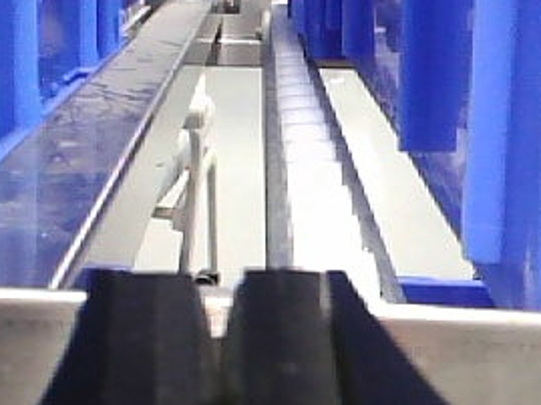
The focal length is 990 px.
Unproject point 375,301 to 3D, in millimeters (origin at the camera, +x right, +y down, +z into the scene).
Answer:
(24, 23, 238)

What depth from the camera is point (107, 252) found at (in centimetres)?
30.0

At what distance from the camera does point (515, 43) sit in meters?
0.227

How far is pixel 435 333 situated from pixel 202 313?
4.31 inches

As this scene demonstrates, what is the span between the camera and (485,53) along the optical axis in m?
0.234

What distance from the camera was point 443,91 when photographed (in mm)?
336

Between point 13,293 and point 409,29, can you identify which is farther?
point 409,29

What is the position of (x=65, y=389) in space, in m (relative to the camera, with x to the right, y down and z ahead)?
(-0.019, 0.017, 0.092)

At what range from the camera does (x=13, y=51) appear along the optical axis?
35.6cm

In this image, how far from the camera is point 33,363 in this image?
0.208 metres

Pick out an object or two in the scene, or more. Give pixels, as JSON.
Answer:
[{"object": "roller lane", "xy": [308, 168]}]

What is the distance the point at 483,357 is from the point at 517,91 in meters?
0.060

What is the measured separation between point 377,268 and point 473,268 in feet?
0.097

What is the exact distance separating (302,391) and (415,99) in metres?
0.257

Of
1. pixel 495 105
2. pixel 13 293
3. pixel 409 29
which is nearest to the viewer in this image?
pixel 13 293

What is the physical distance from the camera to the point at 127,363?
0.309ft

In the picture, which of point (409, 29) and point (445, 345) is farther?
point (409, 29)

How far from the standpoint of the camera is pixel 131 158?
375 millimetres
